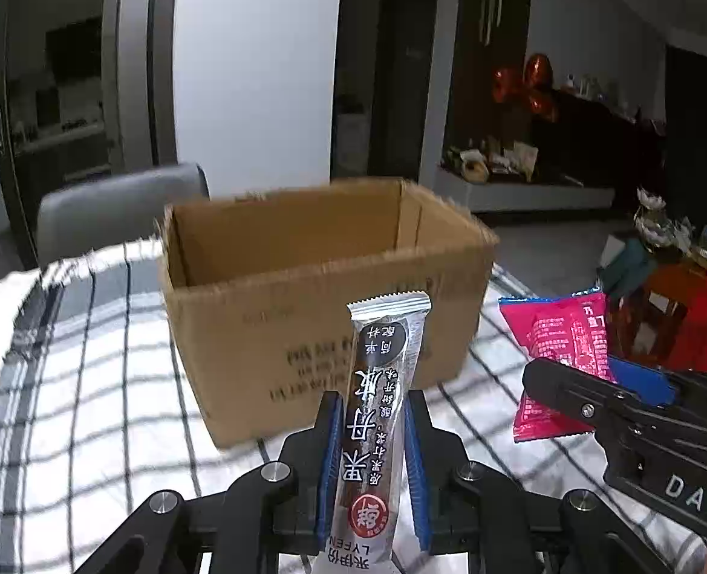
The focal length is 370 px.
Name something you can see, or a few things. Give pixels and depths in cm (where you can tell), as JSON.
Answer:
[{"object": "red chair", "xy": [697, 320]}, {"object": "checked tablecloth", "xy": [92, 417], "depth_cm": 27.1}, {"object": "red packet", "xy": [564, 344], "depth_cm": 14.2}, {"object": "open cardboard box", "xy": [316, 296], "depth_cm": 21.6}]

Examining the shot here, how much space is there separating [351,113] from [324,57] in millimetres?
2218

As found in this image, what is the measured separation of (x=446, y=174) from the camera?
93.70 inches

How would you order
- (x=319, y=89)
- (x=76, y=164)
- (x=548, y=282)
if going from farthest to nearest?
(x=76, y=164)
(x=548, y=282)
(x=319, y=89)

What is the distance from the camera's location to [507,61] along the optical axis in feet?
7.057

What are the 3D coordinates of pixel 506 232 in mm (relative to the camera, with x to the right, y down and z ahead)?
(1102, -403, 2518)

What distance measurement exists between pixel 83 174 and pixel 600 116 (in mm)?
4557

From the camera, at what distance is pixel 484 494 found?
6.5 cm

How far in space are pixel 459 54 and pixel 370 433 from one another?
8.625ft

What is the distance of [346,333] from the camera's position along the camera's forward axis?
24.4cm

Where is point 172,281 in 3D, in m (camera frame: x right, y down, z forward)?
(-0.110, -0.005, 0.207)

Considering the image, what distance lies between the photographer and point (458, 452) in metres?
0.083

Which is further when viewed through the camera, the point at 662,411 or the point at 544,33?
the point at 544,33

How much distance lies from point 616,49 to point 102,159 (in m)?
4.833

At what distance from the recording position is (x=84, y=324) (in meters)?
0.381

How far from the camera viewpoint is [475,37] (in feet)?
6.594

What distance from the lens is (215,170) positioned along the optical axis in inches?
49.70

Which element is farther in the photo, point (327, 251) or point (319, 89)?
point (319, 89)
